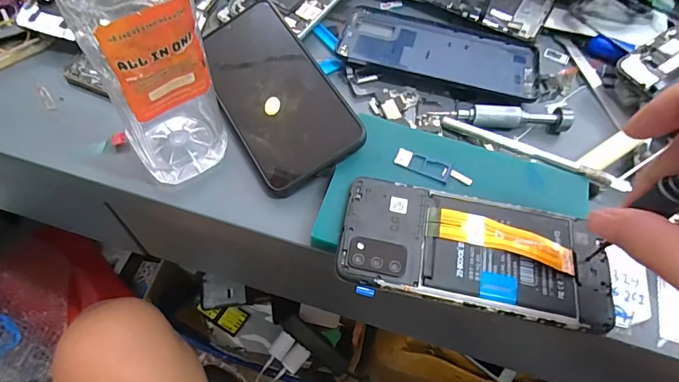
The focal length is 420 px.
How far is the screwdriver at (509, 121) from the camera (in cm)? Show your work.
Edge pixels: (428, 115), (574, 116)
True size across the line of sight: about 11.0 cm
Apparent size = sqrt((574 - 428)^2 + (116 - 115)^2) = 146 px
Depth = focal length * true size / apparent size = 420 * 11.0 / 146 = 31.6 cm
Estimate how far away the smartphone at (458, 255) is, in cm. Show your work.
Edge pixels: (341, 225), (612, 280)
True size across the line of sight: about 16.7 cm
Apparent size = sqrt((612 - 341)^2 + (280 - 225)^2) = 277 px
Depth = focal length * true size / apparent size = 420 * 16.7 / 277 = 25.3 cm
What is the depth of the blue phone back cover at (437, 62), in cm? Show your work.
Edge pixels: (340, 35), (538, 82)
True size across the line of sight: about 17.2 cm
Apparent size = sqrt((538 - 340)^2 + (82 - 35)^2) = 204 px
Depth = focal length * true size / apparent size = 420 * 17.2 / 204 = 35.4 cm
